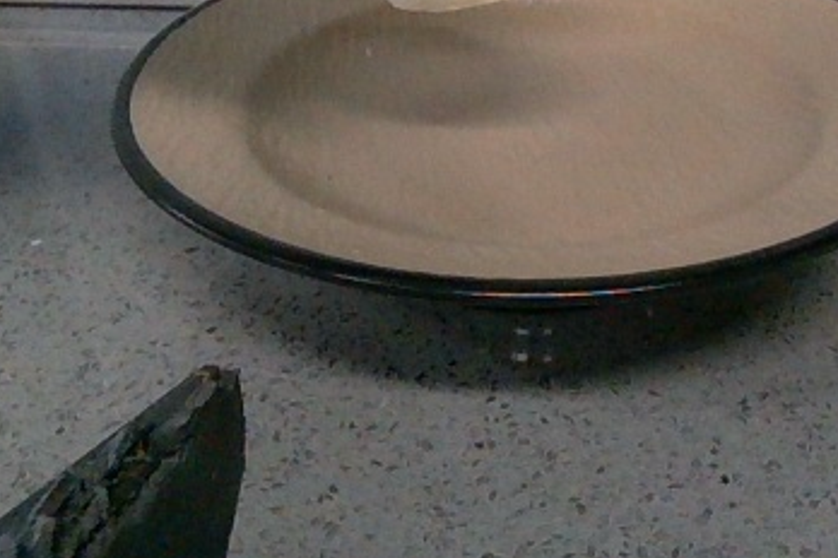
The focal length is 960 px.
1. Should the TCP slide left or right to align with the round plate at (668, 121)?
Right.
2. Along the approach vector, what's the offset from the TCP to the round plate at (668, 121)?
8 inches.
